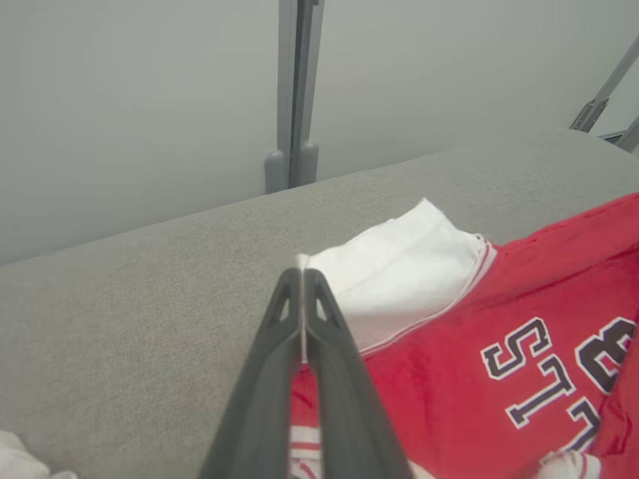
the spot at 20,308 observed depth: 22 centimeters.
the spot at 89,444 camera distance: 16 centimeters.
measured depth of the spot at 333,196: 37 centimeters.
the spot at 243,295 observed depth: 25 centimeters.
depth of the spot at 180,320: 23 centimeters.
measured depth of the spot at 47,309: 22 centimeters.
